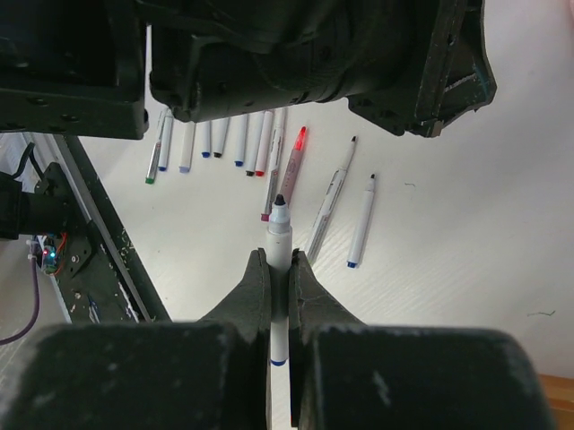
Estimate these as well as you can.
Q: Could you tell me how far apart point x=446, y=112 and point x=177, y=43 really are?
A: around 16.8 centimetres
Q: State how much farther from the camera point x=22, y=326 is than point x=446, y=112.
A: around 35.7 centimetres
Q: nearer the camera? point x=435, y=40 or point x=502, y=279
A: point x=435, y=40
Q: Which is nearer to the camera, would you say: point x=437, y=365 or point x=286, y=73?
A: point x=437, y=365
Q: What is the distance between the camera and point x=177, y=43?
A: around 11.9 centimetres
